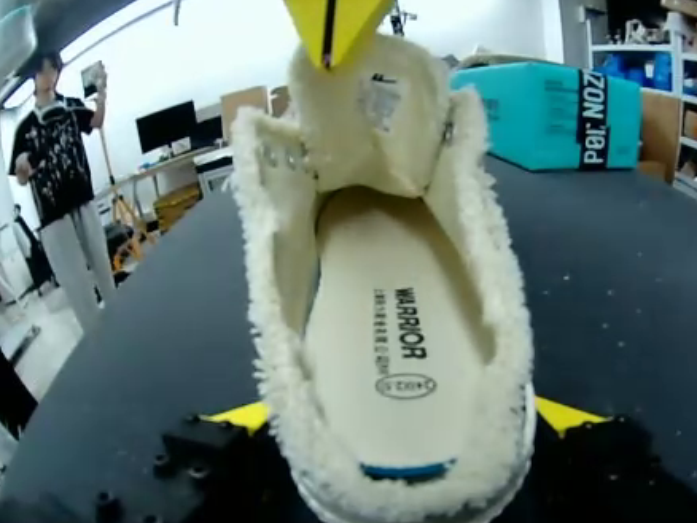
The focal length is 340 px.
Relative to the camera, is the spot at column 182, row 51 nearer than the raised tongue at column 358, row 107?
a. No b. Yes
a.
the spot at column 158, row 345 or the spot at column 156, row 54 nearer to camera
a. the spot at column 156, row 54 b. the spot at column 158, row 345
b.
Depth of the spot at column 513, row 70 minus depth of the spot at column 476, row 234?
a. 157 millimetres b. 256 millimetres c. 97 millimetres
b.
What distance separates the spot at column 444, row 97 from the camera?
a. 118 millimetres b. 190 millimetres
a.
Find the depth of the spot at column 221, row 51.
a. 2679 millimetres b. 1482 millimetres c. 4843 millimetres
a.
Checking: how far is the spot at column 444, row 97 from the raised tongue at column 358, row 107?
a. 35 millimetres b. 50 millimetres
a.
